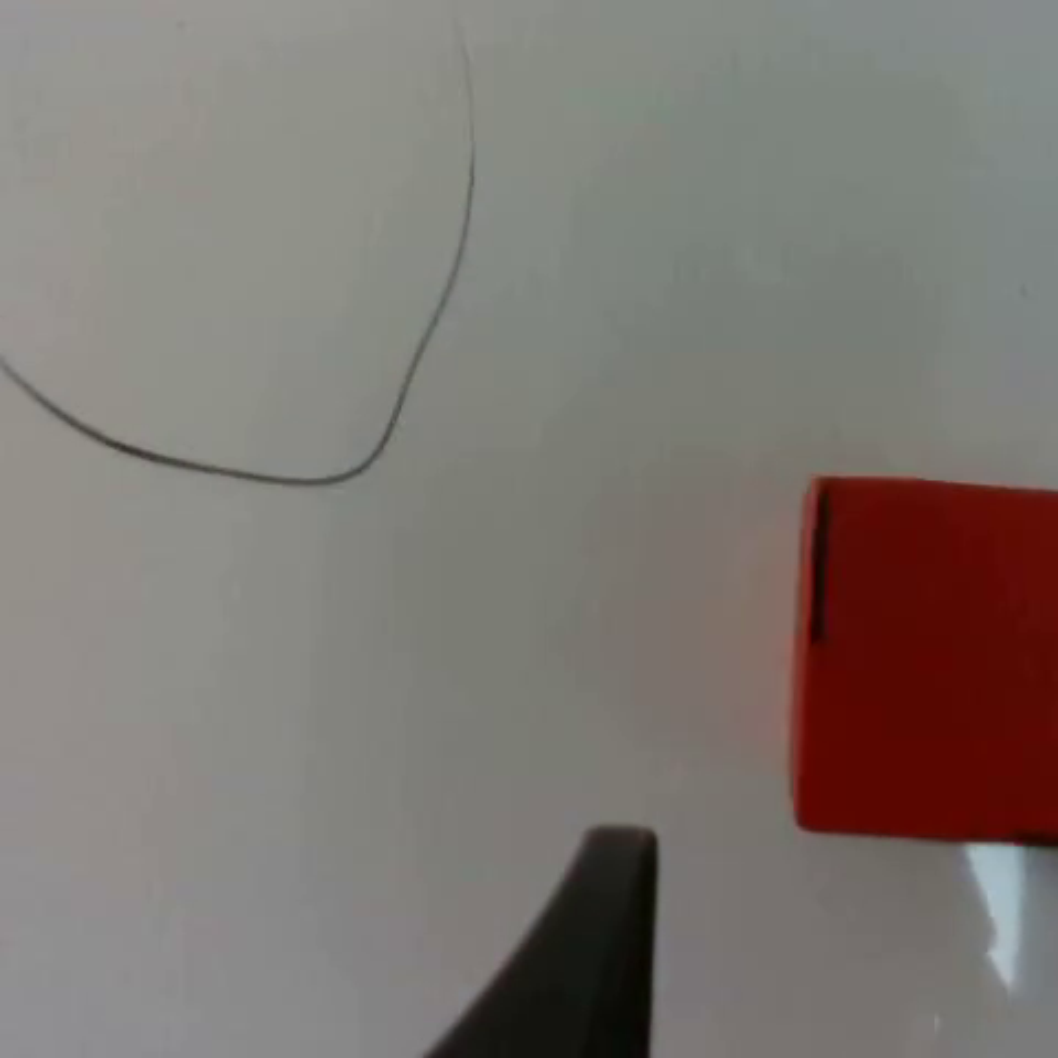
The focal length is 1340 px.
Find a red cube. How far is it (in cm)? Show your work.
Location: (984, 664)
Edges: (972, 841), (994, 489)
Apparent span = sqrt((994 - 972)^2 + (841 - 489)^2) = 353 px
Physical span ≈ 4.9 cm
Depth = focal length * physical span / apparent span = 1340 * 4.9 / 353 = 18.6 cm
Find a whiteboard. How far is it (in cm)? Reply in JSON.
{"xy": [662, 263], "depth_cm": 24.7}
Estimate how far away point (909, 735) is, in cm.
18.7
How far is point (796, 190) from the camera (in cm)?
24.7
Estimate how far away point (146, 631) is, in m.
0.250
